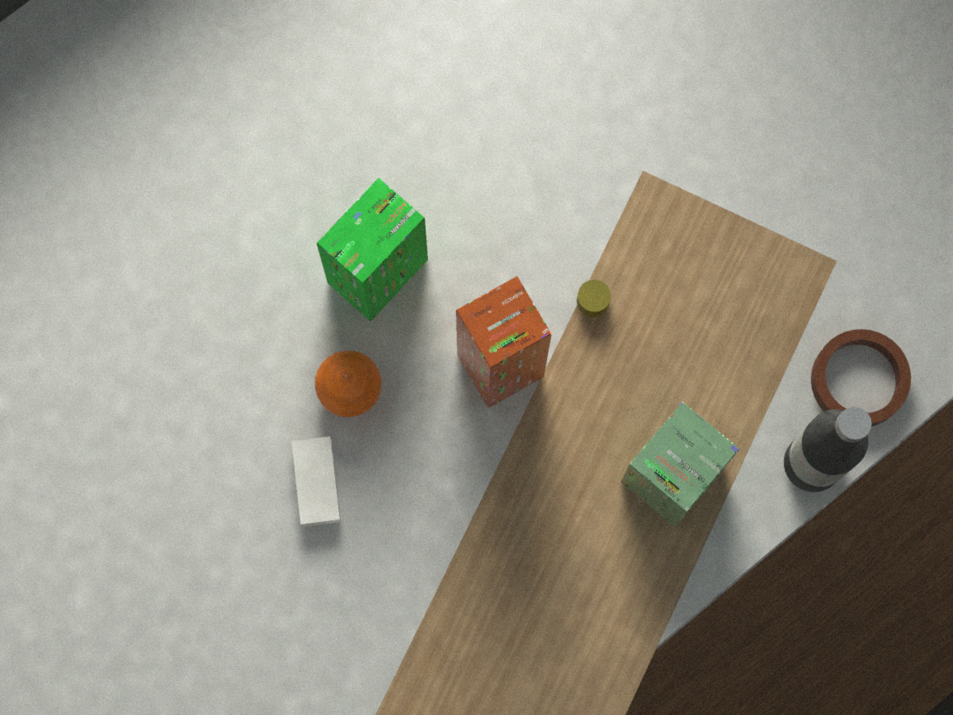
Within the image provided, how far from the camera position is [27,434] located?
2085 mm

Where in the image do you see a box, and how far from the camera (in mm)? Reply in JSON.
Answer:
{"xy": [374, 249], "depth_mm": 1960}

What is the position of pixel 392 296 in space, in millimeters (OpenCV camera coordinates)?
(-86, -63, 2110)

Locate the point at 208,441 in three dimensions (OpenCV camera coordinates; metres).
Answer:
(-0.273, 0.085, 2.084)

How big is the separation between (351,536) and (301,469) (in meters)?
0.09

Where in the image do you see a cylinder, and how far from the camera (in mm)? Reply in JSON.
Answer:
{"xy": [593, 298], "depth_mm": 2091}

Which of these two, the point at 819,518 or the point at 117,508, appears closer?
the point at 117,508

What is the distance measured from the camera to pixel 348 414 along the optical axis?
2051 mm

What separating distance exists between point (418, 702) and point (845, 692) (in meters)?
1.10

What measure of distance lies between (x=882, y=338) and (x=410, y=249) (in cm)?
49.2

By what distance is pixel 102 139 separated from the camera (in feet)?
7.05

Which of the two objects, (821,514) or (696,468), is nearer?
(696,468)

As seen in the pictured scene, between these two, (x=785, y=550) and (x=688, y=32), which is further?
(x=785, y=550)

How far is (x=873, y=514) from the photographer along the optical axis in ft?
9.86

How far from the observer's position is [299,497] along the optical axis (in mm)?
2051

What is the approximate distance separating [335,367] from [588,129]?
377 millimetres

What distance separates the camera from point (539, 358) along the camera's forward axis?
1986mm

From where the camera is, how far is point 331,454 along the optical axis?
2060 millimetres

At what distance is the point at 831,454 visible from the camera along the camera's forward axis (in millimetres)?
1917
